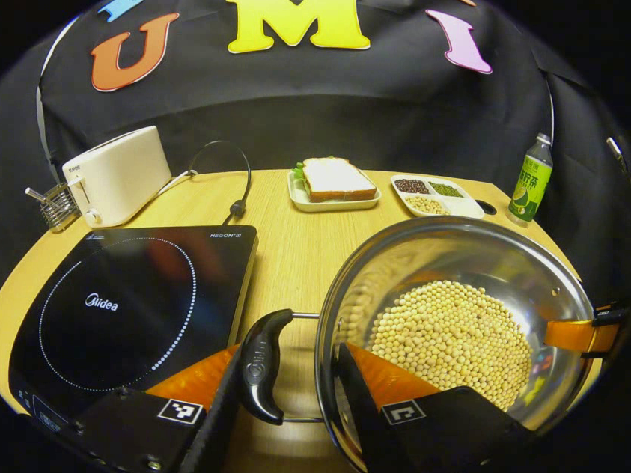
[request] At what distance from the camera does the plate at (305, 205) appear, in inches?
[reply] 12.8 inches
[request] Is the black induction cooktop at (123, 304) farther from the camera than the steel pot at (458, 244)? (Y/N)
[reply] N
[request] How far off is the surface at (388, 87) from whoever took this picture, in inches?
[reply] 16.9 inches
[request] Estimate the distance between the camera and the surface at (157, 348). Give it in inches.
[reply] 4.4 inches
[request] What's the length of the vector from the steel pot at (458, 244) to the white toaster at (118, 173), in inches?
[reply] 18.5 inches
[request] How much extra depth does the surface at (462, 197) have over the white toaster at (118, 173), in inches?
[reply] 3.0 inches
